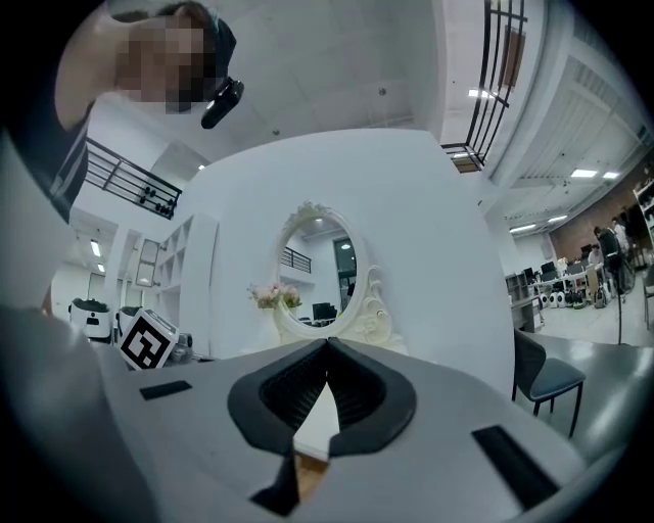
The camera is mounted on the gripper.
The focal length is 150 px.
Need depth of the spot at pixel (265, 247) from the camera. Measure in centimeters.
about 95.9 centimeters
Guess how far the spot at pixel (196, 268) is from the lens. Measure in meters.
about 1.036 meters
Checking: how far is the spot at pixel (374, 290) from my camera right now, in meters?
about 0.605 meters
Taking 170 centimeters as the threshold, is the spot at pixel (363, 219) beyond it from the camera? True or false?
false
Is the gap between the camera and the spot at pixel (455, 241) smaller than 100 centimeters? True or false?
true
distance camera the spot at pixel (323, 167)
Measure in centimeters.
about 96.8 centimeters
